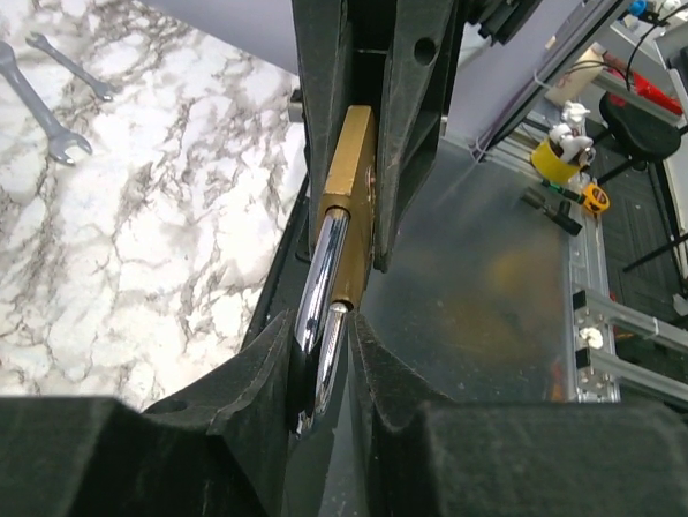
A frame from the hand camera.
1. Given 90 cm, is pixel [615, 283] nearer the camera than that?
No.
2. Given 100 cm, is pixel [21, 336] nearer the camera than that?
Yes.
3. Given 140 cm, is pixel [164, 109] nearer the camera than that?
Yes.
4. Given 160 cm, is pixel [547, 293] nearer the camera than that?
Yes.
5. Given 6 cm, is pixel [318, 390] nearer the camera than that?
No.
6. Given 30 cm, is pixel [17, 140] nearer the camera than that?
No.
